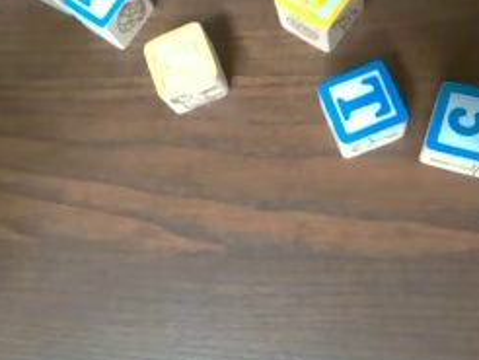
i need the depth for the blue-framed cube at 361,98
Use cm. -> Approximately 27.1 centimeters.
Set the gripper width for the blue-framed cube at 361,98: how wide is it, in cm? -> roughly 3.1 centimeters
